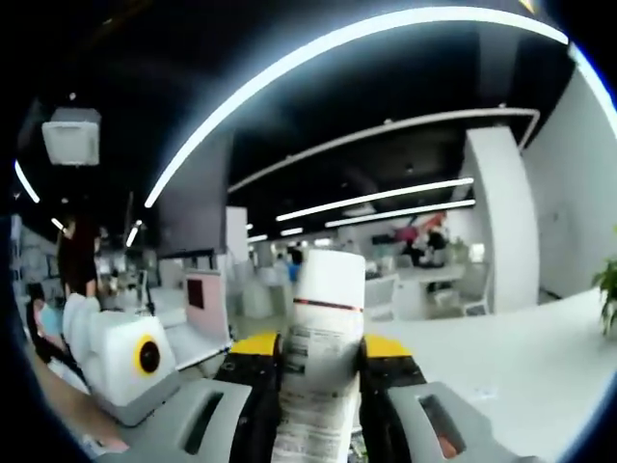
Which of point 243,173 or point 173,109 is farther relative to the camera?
point 243,173

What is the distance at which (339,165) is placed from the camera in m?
3.583

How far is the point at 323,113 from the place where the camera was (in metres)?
2.286

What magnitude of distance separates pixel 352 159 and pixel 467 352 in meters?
3.462

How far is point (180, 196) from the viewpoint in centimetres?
64.2

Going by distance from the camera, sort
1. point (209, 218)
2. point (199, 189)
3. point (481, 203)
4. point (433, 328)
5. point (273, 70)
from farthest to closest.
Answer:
1. point (481, 203)
2. point (273, 70)
3. point (433, 328)
4. point (199, 189)
5. point (209, 218)

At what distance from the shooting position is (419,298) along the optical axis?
214.1 cm

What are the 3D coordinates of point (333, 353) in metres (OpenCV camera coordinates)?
(0.006, 0.056, 0.092)

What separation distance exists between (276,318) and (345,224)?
2934 millimetres

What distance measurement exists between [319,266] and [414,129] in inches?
129.98

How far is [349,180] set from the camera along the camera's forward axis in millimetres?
4181

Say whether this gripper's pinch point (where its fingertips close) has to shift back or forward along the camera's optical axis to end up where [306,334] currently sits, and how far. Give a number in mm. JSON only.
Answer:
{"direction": "back", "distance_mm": 30}

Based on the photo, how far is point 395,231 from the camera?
4.829 meters

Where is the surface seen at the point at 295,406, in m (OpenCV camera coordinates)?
(-0.013, 0.084, 0.079)

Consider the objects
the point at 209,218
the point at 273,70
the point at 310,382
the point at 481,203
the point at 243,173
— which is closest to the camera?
the point at 310,382

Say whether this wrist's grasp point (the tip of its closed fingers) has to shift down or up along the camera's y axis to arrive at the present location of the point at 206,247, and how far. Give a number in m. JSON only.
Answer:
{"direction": "up", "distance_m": 0.041}

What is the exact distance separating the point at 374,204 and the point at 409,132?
2.508 m

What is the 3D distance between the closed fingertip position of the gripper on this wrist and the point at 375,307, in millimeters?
1833

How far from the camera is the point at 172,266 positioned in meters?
3.757

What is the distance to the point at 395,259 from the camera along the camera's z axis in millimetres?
3953

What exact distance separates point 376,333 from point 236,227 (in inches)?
166.59

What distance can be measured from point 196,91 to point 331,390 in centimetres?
244.1

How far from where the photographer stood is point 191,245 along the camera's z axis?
54.9 cm

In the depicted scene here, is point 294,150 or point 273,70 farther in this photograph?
point 294,150

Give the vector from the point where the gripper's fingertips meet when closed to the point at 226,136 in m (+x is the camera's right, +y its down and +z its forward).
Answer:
(-0.316, -0.394, 0.415)

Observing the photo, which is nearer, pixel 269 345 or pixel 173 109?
pixel 269 345

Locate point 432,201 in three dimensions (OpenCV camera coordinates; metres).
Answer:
(2.800, -1.030, 4.545)
